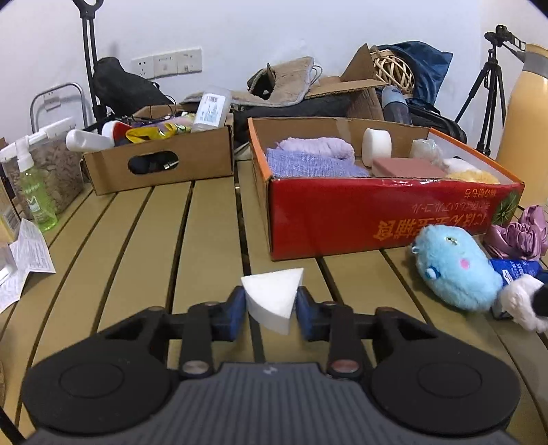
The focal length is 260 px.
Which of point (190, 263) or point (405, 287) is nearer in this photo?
point (405, 287)

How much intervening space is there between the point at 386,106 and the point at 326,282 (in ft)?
1.844

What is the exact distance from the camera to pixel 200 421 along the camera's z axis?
0.039m

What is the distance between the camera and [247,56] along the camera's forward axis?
73.9 centimetres

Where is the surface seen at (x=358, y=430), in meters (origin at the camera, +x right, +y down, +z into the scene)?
(0.017, 0.039, 0.036)

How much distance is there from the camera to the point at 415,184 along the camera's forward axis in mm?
176

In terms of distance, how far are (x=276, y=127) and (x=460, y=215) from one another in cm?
27.2

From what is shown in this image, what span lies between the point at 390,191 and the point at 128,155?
31.2cm

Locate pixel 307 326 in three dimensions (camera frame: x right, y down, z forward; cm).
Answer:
(1.6, 4.2, 10.6)

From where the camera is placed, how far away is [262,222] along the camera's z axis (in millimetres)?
253

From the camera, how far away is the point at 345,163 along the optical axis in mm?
295

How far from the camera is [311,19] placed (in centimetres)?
67.9

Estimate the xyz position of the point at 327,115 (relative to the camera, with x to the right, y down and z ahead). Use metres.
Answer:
(0.097, -0.198, 0.405)

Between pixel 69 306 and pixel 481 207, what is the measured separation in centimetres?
40.0

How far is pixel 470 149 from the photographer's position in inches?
11.45

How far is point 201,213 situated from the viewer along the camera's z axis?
267 mm

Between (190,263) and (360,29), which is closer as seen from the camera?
(190,263)

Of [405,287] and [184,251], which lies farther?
[184,251]

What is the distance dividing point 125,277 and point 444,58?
43.46 inches

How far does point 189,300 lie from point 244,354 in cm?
5.9

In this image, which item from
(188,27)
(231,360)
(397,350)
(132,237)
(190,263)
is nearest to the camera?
(397,350)

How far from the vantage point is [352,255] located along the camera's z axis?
208 mm

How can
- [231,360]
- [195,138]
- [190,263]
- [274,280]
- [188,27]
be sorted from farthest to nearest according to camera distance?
[188,27] → [195,138] → [190,263] → [274,280] → [231,360]
